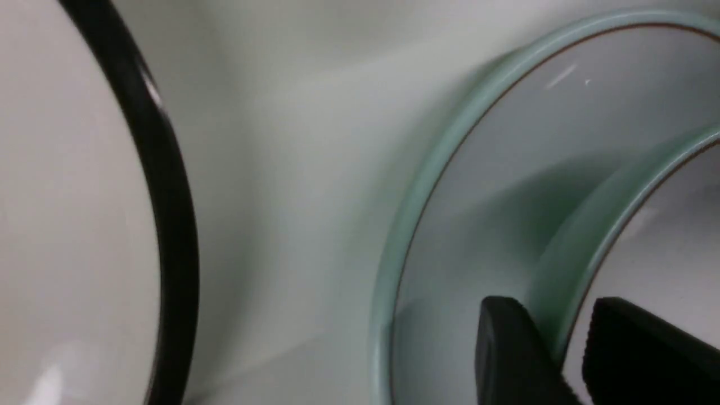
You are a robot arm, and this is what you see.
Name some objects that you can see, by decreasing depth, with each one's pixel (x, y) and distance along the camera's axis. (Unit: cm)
- light green plate: [562, 112]; 14.1 cm
- white plate black rim: [102, 28]; 8.9 cm

